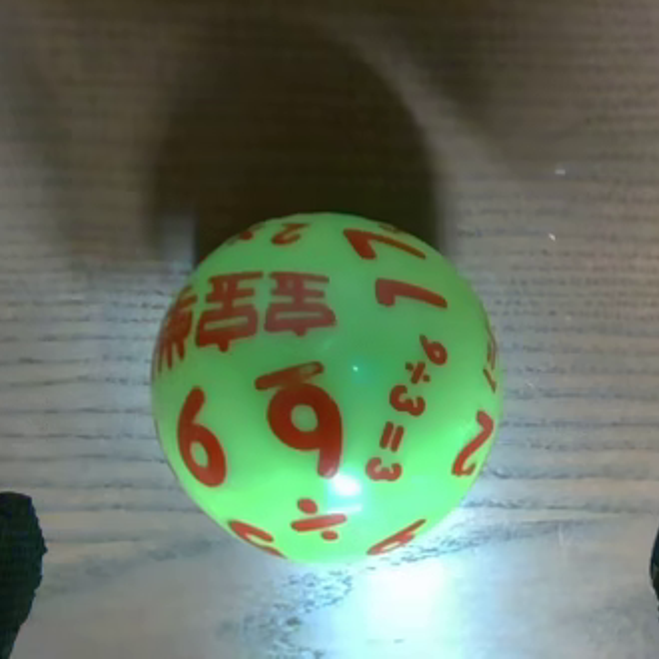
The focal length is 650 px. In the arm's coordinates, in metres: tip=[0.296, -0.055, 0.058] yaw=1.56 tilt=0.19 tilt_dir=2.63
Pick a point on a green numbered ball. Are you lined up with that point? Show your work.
Green numbered ball: pixel (330, 390)
Going straight down, the gripper lands at: (328, 509)
Offset right in the picture ~ 0.000 m
Offset up in the picture ~ 0.019 m
Picture right, in the arm's axes = (cos(yaw), sin(yaw)) = (cos(1.56), sin(1.56)) = (0.011, 1.000)
Picture up, in the arm's axes = (-sin(yaw), cos(yaw)) = (-1.000, 0.011)
Move = offset right * picture right + offset up * picture up = 0.000 * (0.011, 1.000) + 0.019 * (-1.000, 0.011) = (-0.019, 0.000) m
New position = tip + move = (0.296, -0.055) + (-0.019, 0.000) = (0.277, -0.055) m
Length of the move = sqrt((-0.019)**2 + 0.000**2) = 0.019 m
Lined up (within 0.02 m)? 0.019 < 0.02, so yes
